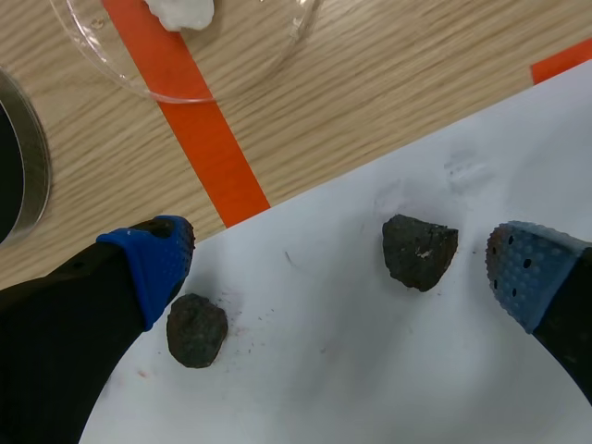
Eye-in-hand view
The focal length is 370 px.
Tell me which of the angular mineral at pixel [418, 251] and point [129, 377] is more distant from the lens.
point [129, 377]
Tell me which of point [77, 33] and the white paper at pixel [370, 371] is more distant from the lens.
white paper at pixel [370, 371]
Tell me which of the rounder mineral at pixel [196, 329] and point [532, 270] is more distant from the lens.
rounder mineral at pixel [196, 329]
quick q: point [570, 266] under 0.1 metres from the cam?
Yes
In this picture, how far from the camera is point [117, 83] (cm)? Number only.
13.0
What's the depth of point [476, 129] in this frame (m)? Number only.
0.119
